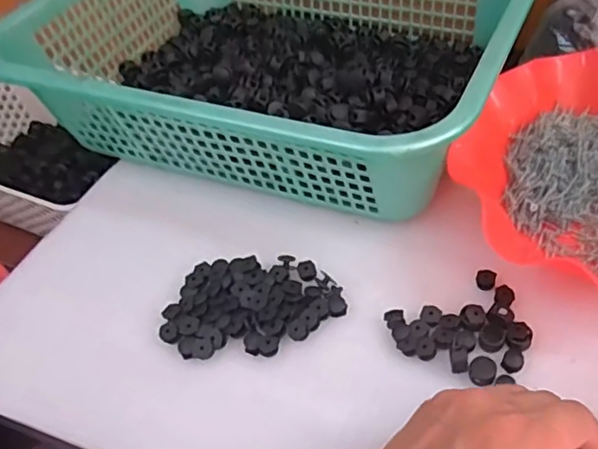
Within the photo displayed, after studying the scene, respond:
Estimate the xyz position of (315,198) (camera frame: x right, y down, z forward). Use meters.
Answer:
(0.015, -0.018, 0.458)

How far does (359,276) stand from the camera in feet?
1.391

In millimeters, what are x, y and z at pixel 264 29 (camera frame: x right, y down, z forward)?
(-28, -187, 622)

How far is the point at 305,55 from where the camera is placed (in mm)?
573

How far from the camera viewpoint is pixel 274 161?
1.462 ft

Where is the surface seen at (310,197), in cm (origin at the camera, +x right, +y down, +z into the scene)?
(1.1, -1.9, 46.1)

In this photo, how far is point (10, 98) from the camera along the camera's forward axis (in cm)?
95.3

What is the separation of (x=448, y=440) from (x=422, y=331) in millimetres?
126

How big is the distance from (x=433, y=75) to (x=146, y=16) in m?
0.295

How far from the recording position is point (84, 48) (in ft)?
1.959

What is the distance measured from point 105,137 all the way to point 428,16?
0.316 meters

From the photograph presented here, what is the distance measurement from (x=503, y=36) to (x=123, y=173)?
325 mm

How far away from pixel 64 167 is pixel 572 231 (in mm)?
685

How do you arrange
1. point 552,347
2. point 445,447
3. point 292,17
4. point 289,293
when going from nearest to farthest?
1. point 445,447
2. point 552,347
3. point 289,293
4. point 292,17

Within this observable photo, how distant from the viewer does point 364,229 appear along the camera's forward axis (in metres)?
0.452

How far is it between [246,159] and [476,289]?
19.3 centimetres

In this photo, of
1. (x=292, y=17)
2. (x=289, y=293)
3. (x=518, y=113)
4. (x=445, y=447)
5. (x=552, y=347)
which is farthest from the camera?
(x=292, y=17)

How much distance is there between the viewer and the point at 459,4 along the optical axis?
56.5cm

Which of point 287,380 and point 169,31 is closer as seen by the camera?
point 287,380

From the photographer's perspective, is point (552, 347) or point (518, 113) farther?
point (518, 113)

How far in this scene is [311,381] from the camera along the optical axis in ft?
1.237

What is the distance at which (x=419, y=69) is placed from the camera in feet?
1.806

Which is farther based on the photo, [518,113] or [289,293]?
[518,113]
